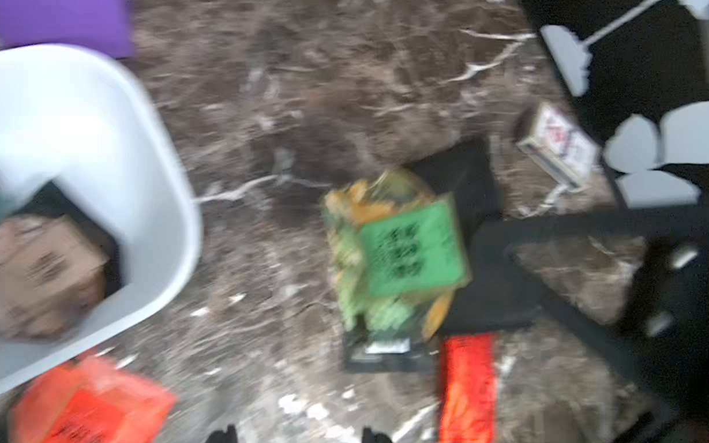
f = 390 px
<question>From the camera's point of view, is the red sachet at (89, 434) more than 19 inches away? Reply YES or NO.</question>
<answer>NO</answer>
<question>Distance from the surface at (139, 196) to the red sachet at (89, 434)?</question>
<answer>The distance of the red sachet at (89, 434) from the surface at (139, 196) is about 5.6 inches.</answer>
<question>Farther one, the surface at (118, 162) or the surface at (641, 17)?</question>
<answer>Comparing the surface at (641, 17) and the surface at (118, 162), the more distant object is the surface at (641, 17).</answer>
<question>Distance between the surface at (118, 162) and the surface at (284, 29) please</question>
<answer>The direct distance between the surface at (118, 162) and the surface at (284, 29) works out to 7.9 inches.</answer>
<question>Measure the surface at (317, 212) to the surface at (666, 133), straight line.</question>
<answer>The distance separating the surface at (317, 212) and the surface at (666, 133) is roughly 18.6 inches.</answer>
